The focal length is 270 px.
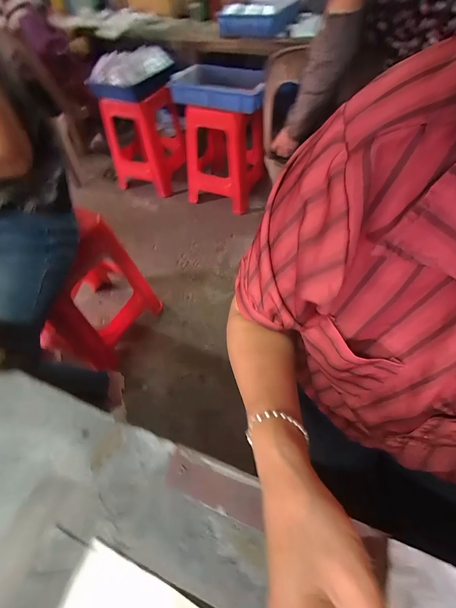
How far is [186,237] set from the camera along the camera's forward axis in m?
1.63

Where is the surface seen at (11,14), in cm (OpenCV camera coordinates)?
(-117.3, -157.1, 147.2)

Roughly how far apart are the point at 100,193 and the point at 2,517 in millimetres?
1869

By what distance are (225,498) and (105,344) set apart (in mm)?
758

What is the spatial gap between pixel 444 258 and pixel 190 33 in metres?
2.11

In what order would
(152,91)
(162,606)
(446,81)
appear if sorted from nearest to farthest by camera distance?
(446,81) → (162,606) → (152,91)

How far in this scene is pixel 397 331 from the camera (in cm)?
22.4

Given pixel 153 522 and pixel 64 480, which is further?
pixel 64 480

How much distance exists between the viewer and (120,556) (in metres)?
0.24

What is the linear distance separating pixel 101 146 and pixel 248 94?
1.17 metres

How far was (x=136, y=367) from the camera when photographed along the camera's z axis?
105.0 centimetres

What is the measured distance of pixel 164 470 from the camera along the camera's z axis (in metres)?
0.27

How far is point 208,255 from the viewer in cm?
141.5

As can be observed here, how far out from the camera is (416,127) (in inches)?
5.17

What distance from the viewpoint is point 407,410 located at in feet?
0.81

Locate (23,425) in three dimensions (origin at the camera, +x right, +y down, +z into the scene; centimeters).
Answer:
(-22.9, 13.6, 30.6)

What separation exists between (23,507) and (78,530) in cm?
6.7

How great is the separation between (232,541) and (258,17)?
1.94m

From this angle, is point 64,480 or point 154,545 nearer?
point 154,545

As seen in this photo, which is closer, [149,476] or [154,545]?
[154,545]

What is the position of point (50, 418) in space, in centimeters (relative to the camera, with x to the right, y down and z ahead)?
(-19.9, 12.8, 30.6)

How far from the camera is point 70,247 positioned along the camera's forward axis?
649mm

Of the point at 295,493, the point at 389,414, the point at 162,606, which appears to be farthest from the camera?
the point at 389,414
